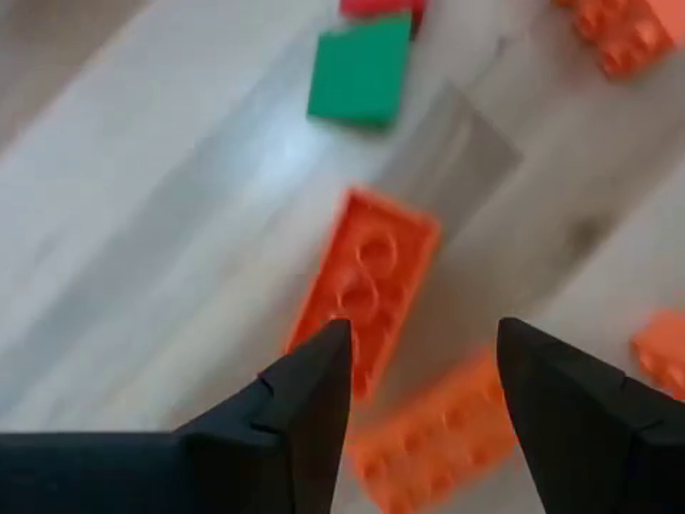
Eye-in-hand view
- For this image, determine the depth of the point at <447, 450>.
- 0.154m
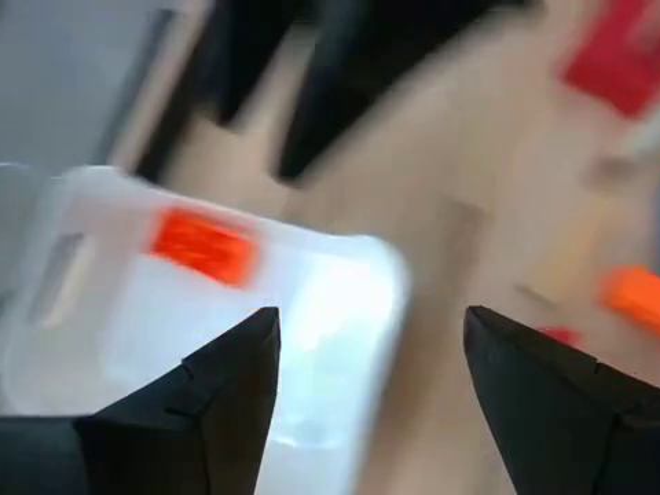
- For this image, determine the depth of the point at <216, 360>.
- 0.076m
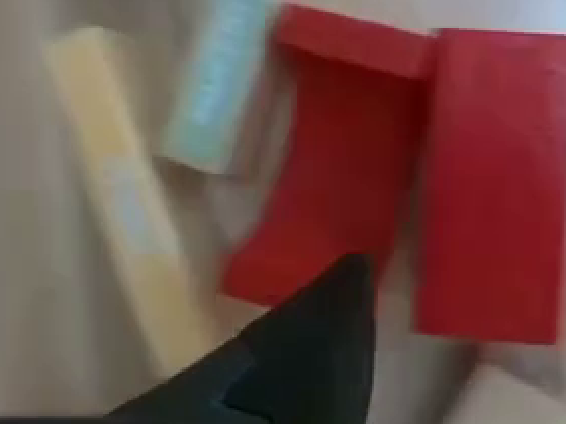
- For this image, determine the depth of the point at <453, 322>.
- 0.128m
